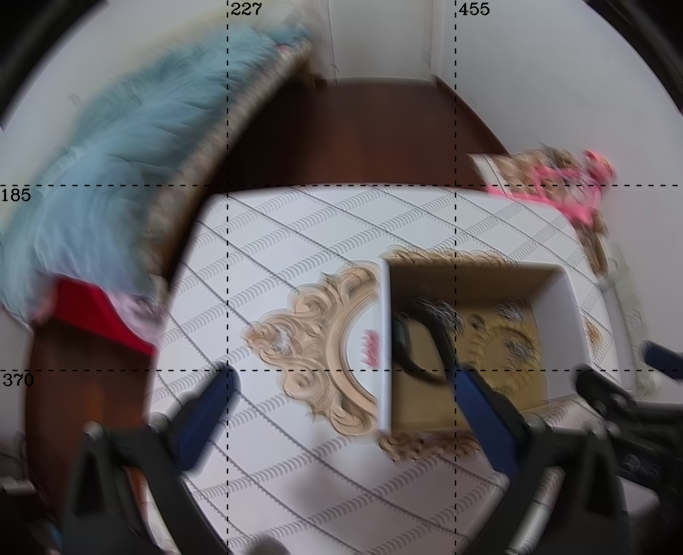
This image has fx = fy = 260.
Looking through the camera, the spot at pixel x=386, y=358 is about 15 cm away.
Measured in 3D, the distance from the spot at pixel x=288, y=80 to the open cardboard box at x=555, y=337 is 237 cm.
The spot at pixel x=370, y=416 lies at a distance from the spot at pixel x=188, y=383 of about 18 cm.
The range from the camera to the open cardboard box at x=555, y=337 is 18 cm.
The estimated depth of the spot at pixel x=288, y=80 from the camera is 162 cm.
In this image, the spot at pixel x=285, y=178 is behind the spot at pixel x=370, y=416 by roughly 82 cm.
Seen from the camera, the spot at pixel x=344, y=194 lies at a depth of 32 cm.
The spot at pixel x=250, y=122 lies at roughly 136 cm from the camera.
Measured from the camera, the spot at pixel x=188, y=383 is 22 cm away.
